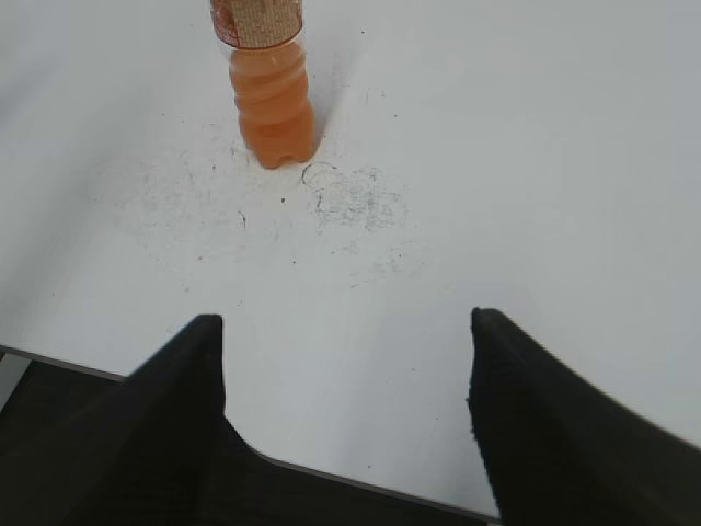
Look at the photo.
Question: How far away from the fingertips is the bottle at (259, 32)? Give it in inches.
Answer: 10.1

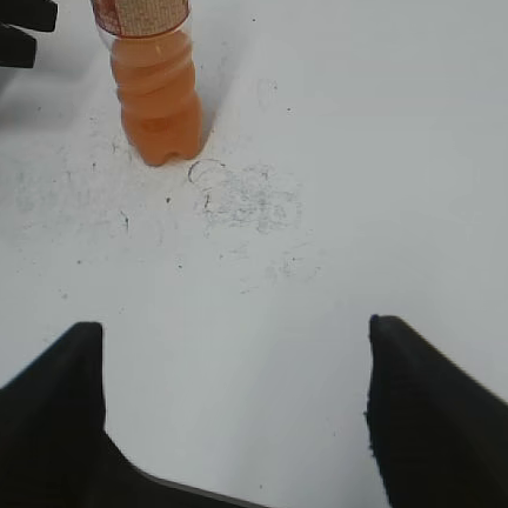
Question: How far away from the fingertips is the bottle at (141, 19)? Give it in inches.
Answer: 10.1

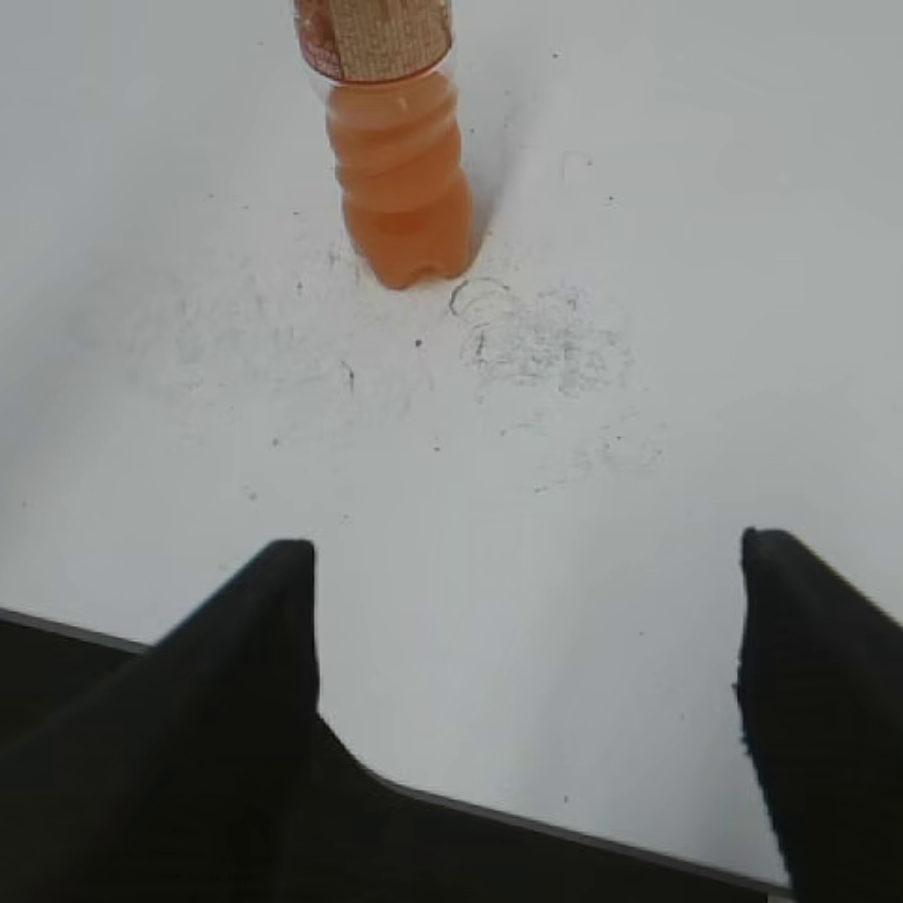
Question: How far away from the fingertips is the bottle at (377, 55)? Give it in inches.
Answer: 10.1

